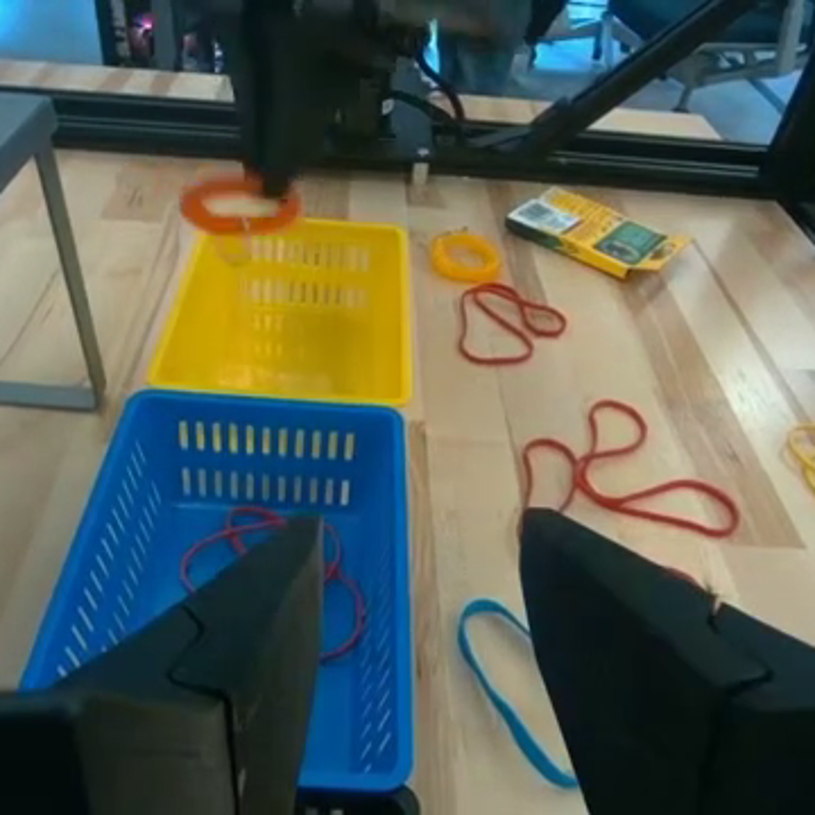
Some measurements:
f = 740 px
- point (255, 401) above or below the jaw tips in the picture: above
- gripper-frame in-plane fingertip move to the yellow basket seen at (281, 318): left 61 mm, then down 40 mm
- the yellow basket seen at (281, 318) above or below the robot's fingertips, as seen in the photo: above
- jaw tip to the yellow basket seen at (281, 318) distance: 345 mm
